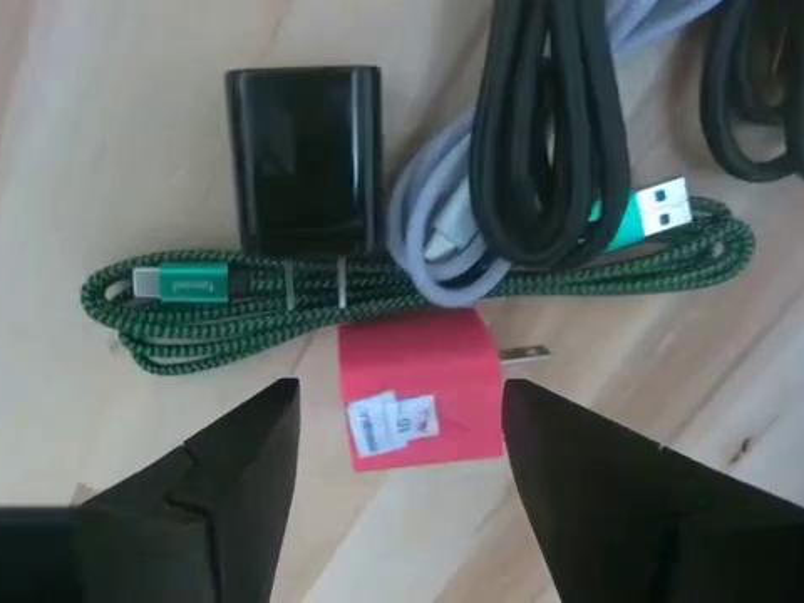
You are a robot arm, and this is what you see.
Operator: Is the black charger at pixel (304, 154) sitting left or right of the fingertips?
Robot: left
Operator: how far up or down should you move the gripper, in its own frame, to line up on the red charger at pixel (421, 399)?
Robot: down by 0.5 inches
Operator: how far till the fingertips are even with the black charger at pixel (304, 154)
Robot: 0.9 inches
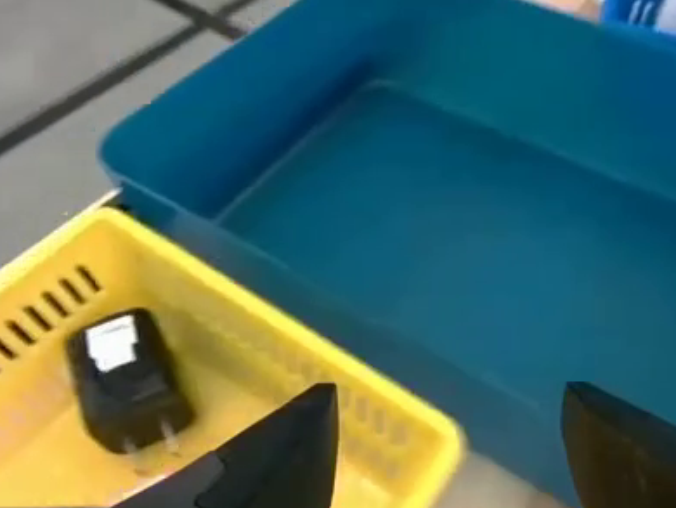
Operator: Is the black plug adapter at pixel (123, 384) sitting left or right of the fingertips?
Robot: left
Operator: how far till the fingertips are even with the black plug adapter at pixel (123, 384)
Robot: 2.7 inches
